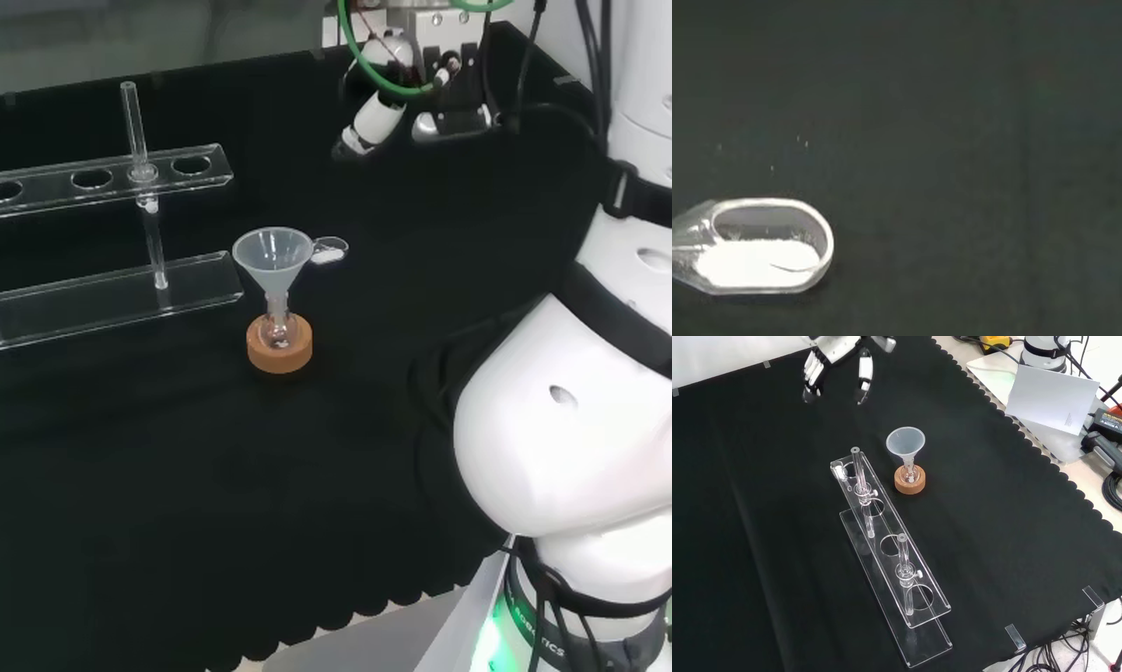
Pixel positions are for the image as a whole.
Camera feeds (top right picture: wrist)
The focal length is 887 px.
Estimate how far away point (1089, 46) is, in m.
0.39
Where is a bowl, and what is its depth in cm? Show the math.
Pixel: (768, 241)
Edge pixels: (692, 206), (694, 288)
Size in pixels = sqrt((694 - 692)^2 + (288 - 206)^2) = 82 px
Physical size: about 3.1 cm
Distance = focal length * physical size / size in pixels = 887 * 3.1 / 82 = 33.5 cm
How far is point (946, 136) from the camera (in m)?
0.37
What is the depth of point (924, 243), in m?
0.34
